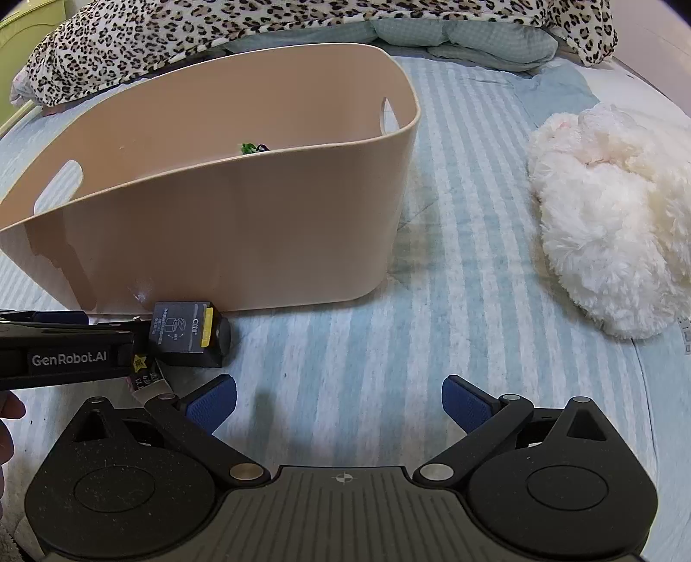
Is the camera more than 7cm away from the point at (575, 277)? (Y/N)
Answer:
Y
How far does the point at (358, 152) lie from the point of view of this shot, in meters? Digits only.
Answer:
0.103
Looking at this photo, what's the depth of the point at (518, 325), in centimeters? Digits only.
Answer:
18.8
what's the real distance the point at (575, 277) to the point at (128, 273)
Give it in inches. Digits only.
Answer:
10.1
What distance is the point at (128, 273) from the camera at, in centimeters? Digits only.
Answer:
14.6
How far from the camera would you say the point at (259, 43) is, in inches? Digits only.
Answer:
17.7
